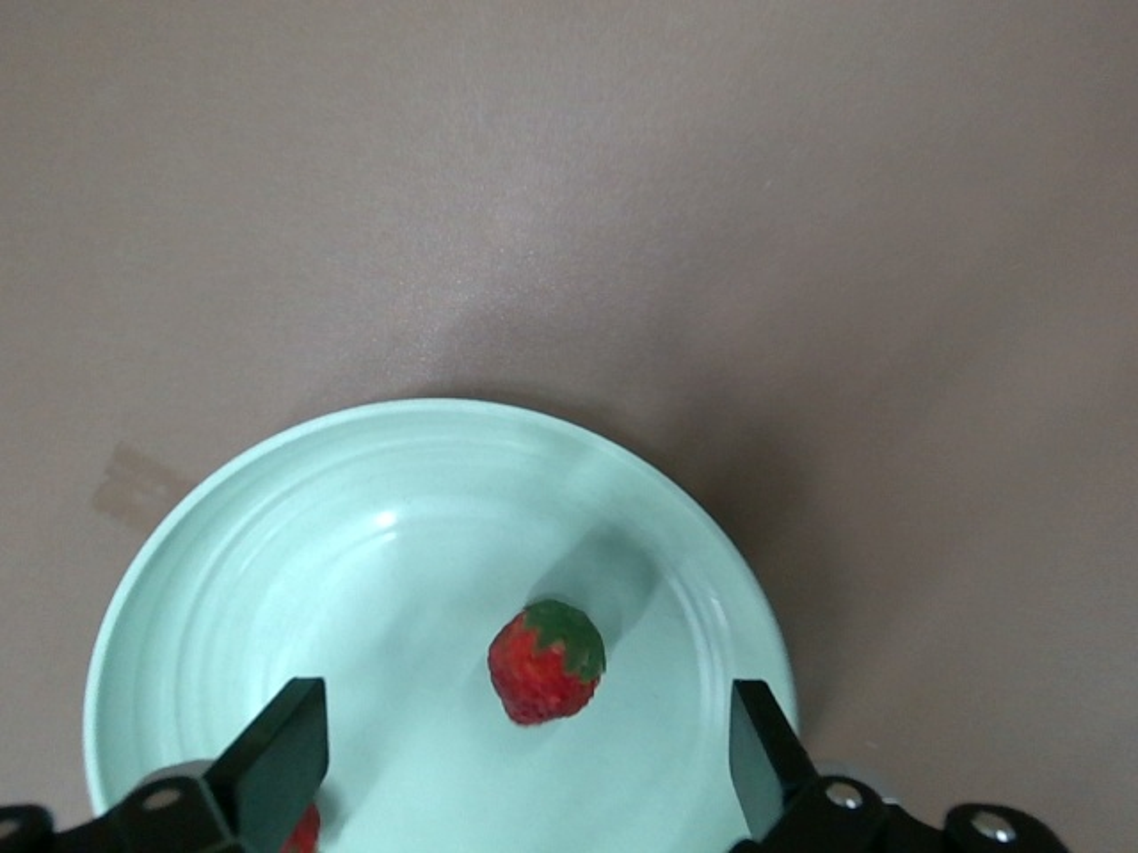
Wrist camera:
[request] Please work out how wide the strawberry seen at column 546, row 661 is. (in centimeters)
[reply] Roughly 3.2cm.
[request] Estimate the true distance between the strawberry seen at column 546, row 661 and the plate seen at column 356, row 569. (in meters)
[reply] Roughly 0.066m.
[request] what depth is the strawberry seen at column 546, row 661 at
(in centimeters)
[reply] Roughly 18.4cm.
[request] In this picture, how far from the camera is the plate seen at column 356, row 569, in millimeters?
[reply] Roughly 207mm.
